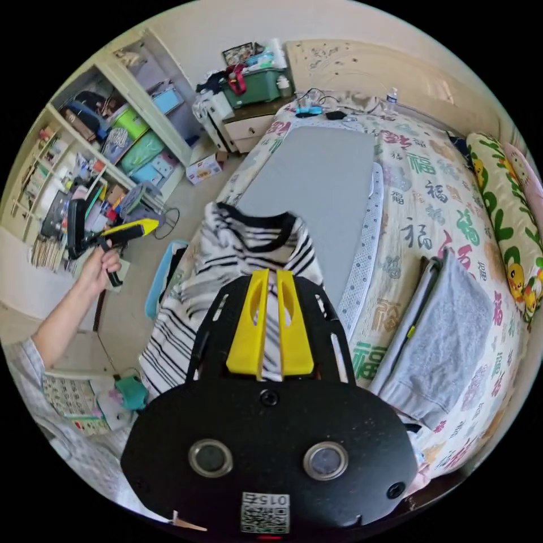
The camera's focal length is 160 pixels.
The z-distance from the camera to point [166, 198] is 2705 millimetres.
In camera coordinates, point [262, 154] has a depth of 1068 millimetres.
Measured from the camera, the closer of point [188, 181] and point [359, 168] is point [359, 168].
Measured in 3D, the distance from point [154, 164] to point [166, 198] is 822 millimetres.
